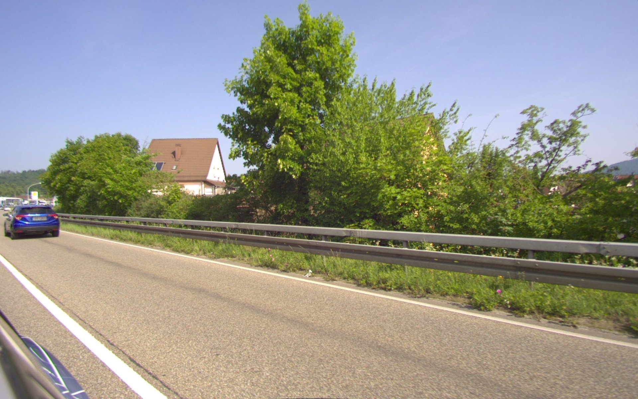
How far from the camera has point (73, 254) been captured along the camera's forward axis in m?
10.1

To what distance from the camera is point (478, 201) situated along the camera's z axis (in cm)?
765

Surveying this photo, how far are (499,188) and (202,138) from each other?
4795cm

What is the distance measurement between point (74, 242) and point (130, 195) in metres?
6.50

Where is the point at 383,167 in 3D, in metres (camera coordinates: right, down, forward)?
(1.90, -0.82, 8.98)

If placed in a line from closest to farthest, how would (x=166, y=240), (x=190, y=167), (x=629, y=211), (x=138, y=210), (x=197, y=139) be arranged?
(x=629, y=211) < (x=166, y=240) < (x=138, y=210) < (x=190, y=167) < (x=197, y=139)

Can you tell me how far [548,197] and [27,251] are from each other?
15247 millimetres

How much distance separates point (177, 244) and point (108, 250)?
7.86 feet

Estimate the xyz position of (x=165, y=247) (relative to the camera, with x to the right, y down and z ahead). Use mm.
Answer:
(-4998, 1610, 11170)

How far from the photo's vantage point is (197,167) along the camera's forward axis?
148ft

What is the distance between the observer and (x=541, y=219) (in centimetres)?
641

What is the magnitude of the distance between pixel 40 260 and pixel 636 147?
48.0 feet

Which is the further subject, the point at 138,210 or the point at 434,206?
the point at 138,210

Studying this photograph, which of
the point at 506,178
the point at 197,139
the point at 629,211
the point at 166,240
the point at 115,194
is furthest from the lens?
the point at 197,139

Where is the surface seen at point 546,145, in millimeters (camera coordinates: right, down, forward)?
(5509, -1216, 7860)

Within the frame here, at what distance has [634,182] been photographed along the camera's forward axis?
6301mm

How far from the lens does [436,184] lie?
814cm

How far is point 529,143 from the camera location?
7.32 meters

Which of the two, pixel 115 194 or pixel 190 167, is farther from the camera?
pixel 190 167

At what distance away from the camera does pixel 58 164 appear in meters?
27.6

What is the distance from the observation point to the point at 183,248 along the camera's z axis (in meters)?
10.4

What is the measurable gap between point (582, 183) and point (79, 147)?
3318 centimetres

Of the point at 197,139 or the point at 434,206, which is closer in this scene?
the point at 434,206
